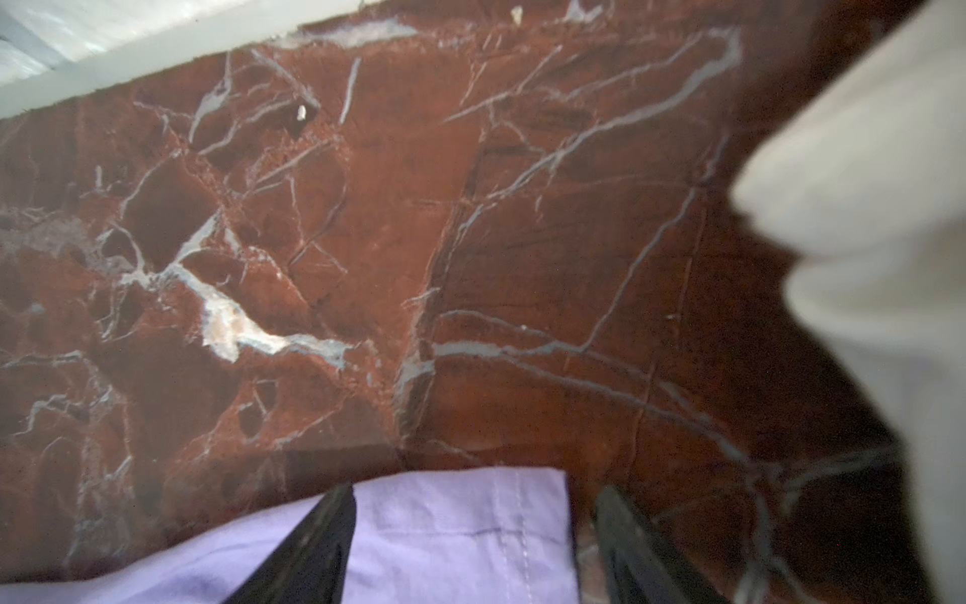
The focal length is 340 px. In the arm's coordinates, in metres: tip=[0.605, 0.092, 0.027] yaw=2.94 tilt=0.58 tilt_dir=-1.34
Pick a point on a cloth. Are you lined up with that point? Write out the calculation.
Cloth: at (458, 535)
Going straight down, the gripper lands at: (474, 486)
Error right in the picture ≈ -0.005 m
Error up in the picture ≈ -0.014 m
Picture right, in the arm's axes = (cos(yaw), sin(yaw)) = (cos(2.94), sin(2.94)) = (-0.980, 0.200)
Picture up, in the arm's axes = (-sin(yaw), cos(yaw)) = (-0.200, -0.980)
Move = error right * picture right + error up * picture up = -0.005 * (-0.980, 0.200) + (-0.014) * (-0.200, -0.980) = (0.008, 0.013) m
Target = tip + move = (0.605, 0.092) + (0.008, 0.013) = (0.613, 0.105) m
Length of the move = sqrt(0.008^2 + 0.013^2) = 0.015 m
Lined up (within 0.02 m)? 0.015 < 0.02, so yes
